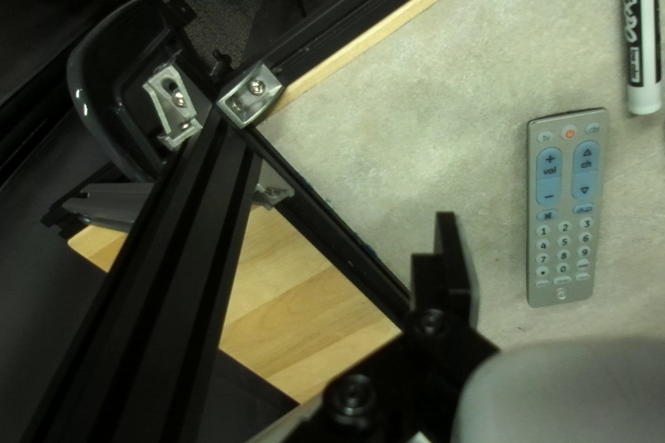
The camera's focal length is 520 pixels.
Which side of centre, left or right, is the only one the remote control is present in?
right
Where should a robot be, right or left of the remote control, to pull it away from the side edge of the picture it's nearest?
left
